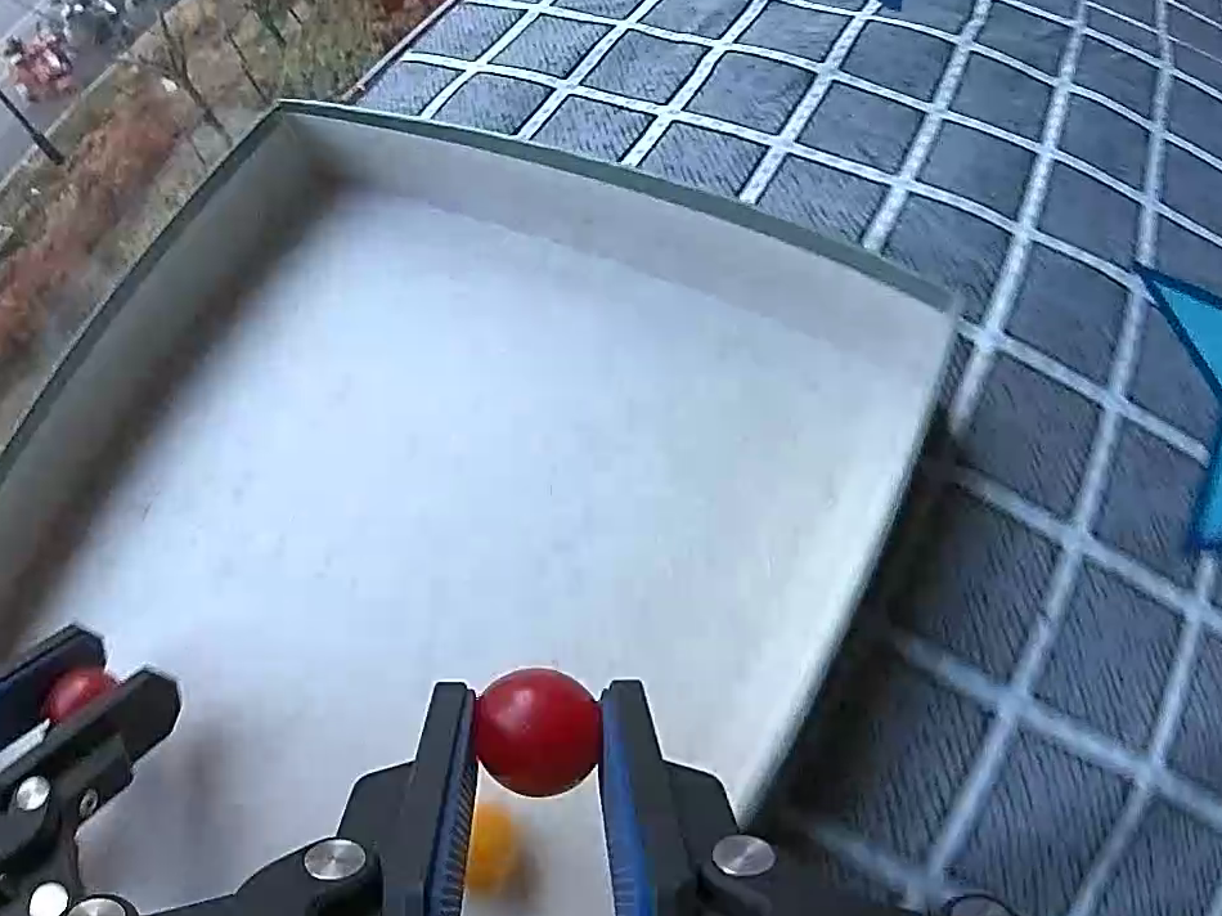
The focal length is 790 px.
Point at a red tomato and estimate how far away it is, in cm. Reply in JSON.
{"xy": [534, 719], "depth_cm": 11.2}
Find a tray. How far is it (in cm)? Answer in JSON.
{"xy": [419, 405], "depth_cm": 20.2}
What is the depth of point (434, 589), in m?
0.181
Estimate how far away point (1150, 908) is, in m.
0.118
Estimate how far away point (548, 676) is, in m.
0.118
